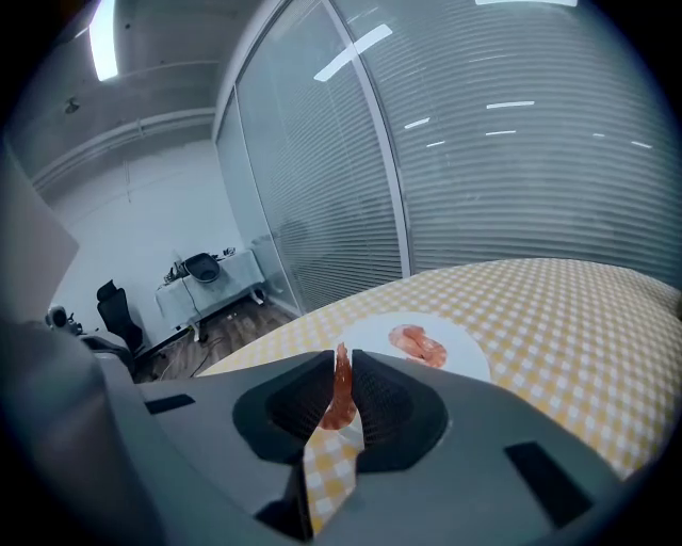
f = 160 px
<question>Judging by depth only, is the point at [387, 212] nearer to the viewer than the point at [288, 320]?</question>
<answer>Yes.</answer>
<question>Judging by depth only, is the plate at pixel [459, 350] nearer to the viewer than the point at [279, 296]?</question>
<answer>Yes.</answer>
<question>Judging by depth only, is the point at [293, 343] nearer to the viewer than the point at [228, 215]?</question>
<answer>Yes.</answer>
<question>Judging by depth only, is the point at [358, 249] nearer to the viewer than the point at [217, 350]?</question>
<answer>Yes.</answer>
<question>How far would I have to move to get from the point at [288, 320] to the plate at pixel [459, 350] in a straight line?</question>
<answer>1.690 meters.</answer>
